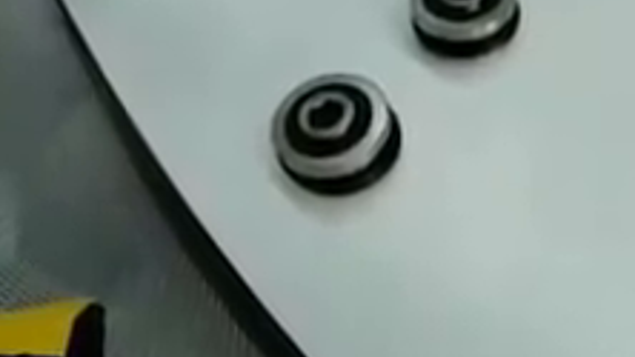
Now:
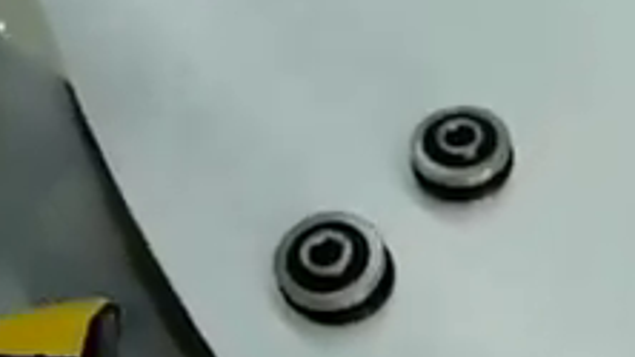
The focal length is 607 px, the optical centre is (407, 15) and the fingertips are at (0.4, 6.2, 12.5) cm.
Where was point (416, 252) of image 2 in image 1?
[420, 113]
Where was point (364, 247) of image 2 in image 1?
[367, 107]
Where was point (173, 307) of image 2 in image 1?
[169, 196]
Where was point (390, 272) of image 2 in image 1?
[395, 133]
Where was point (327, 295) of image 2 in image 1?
[329, 160]
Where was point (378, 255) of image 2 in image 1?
[382, 115]
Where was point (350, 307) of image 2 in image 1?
[354, 172]
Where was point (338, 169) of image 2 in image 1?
[334, 36]
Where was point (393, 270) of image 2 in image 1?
[398, 131]
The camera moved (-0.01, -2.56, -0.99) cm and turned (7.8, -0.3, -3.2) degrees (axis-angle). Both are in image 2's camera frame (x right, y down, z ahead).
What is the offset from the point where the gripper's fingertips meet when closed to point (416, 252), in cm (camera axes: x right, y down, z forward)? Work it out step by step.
In image 1: (420, 113)
Lens distortion: too large to triangulate
Estimated depth ≈ 22.7 cm
Right of the camera ≈ 0.3 cm
Down from the camera ≈ 9.4 cm
Offset = (right, down, depth) - fingertips = (0.3, 9.4, 22.7) - (0.4, 6.2, 12.5) = (-0.1, 3.2, 10.2) cm
Would the fingertips close on that exact spot? no
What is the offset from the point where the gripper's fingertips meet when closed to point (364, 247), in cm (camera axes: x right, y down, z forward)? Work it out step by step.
In image 1: (367, 107)
Lens distortion: too large to triangulate
Estimated depth ≈ 21.0 cm
Right of the camera ≈ -1.6 cm
Down from the camera ≈ 8.5 cm
Offset = (right, down, depth) - fingertips = (-1.6, 8.5, 21.0) - (0.4, 6.2, 12.5) = (-2.0, 2.3, 8.5) cm
Would the fingertips close on that exact spot? no
